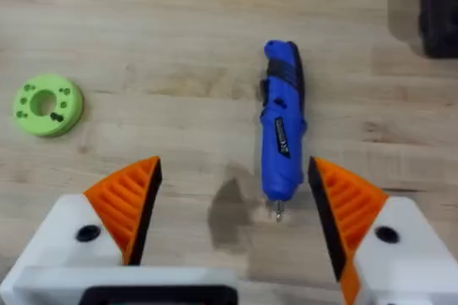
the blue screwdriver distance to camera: 380 mm
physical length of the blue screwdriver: 201 mm
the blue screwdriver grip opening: 51 mm
